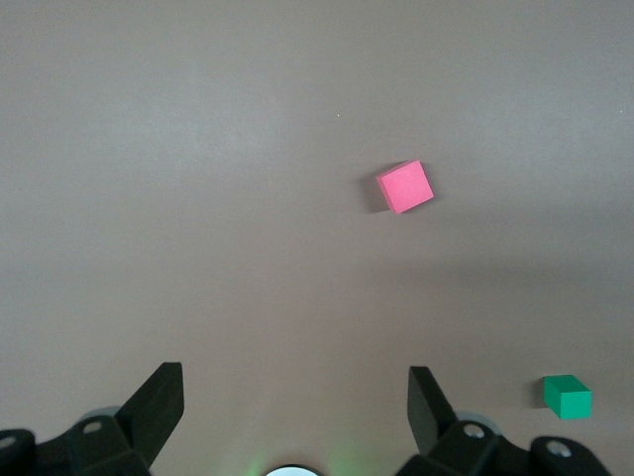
The span of the pink cube at (403, 183) from edge to edge is 2.5 inches.
